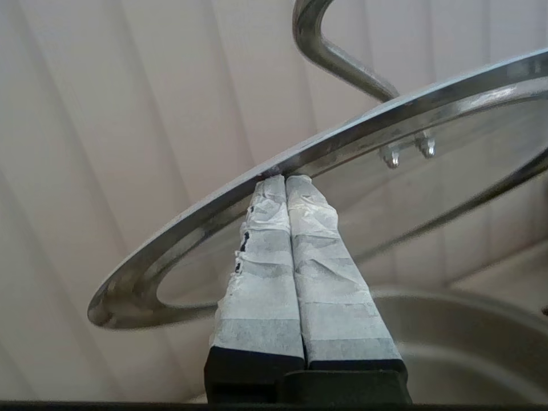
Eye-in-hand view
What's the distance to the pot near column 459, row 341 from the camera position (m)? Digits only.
0.376

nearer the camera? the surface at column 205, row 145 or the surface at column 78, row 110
surface at column 78, row 110

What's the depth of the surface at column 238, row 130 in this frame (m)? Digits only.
0.368

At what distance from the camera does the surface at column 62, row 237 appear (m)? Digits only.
0.343

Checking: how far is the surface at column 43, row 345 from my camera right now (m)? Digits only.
0.373

